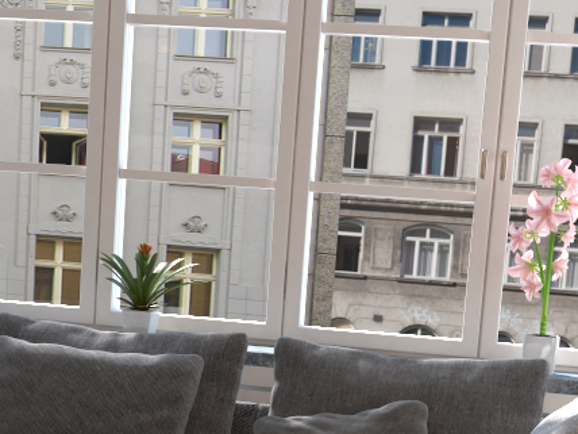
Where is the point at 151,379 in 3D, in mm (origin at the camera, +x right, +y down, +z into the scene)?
(-402, 470, 3474)

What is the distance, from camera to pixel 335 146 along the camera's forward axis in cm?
5939

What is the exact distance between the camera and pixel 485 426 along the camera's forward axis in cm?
337

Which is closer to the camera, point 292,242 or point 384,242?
point 292,242

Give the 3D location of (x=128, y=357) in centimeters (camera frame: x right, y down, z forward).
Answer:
(-48, 42, 355)

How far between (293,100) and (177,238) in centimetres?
5722

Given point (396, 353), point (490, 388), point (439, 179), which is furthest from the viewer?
point (439, 179)

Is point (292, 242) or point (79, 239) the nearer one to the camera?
point (292, 242)

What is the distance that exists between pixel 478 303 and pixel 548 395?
0.48 metres

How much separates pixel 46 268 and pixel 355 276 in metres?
16.1

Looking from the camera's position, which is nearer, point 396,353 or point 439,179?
point 396,353

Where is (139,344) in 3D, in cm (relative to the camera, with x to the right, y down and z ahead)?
(-46, 39, 368)

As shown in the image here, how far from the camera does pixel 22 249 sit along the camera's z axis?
62666 millimetres

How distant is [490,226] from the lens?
4.09m

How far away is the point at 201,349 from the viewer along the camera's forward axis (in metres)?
3.64

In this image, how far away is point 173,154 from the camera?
202 ft

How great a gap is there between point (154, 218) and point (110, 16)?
5747 cm

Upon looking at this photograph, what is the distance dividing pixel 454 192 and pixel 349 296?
5569 centimetres

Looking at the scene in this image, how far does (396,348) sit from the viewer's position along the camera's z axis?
4115 mm

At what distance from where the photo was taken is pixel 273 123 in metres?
60.3

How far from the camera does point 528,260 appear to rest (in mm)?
3997

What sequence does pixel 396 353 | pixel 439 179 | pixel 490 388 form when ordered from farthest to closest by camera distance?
pixel 439 179 → pixel 396 353 → pixel 490 388

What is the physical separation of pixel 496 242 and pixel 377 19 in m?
57.0
